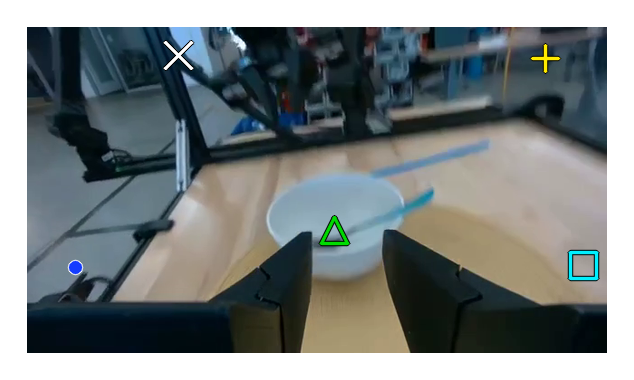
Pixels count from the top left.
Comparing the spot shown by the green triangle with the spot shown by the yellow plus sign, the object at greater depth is the spot shown by the yellow plus sign.
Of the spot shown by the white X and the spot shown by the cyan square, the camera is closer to the spot shown by the cyan square.
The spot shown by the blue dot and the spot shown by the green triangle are 1908 mm apart.
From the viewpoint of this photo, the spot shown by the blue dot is 1626 mm away.
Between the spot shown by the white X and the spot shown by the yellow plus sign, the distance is 5540 mm.
